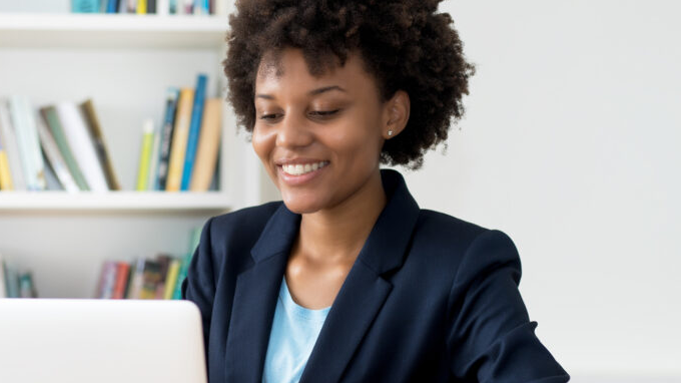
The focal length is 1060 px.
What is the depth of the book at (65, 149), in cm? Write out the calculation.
Endpoints: (45, 106), (81, 189)
Real size ≈ 24.9 cm
Size in pixels = sqrt((81 - 45)^2 + (189 - 106)^2) = 90 px
Distance from the camera = focal length * real size / size in pixels = 1060 * 24.9 / 90 = 293.3 cm
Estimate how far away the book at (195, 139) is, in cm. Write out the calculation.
Endpoints: (203, 73), (185, 190)
Real size ≈ 32.8 cm
Size in pixels = sqrt((203 - 185)^2 + (190 - 73)^2) = 118 px
Distance from the camera = focal length * real size / size in pixels = 1060 * 32.8 / 118 = 294.6 cm
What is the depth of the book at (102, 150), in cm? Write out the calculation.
Endpoints: (84, 100), (117, 190)
Real size ≈ 26.5 cm
Size in pixels = sqrt((117 - 84)^2 + (190 - 100)^2) = 96 px
Distance from the camera = focal length * real size / size in pixels = 1060 * 26.5 / 96 = 292.6 cm
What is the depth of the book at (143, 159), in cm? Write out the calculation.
Endpoints: (150, 119), (142, 191)
Real size ≈ 20.2 cm
Size in pixels = sqrt((150 - 142)^2 + (191 - 119)^2) = 72 px
Distance from the camera = focal length * real size / size in pixels = 1060 * 20.2 / 72 = 297.4 cm
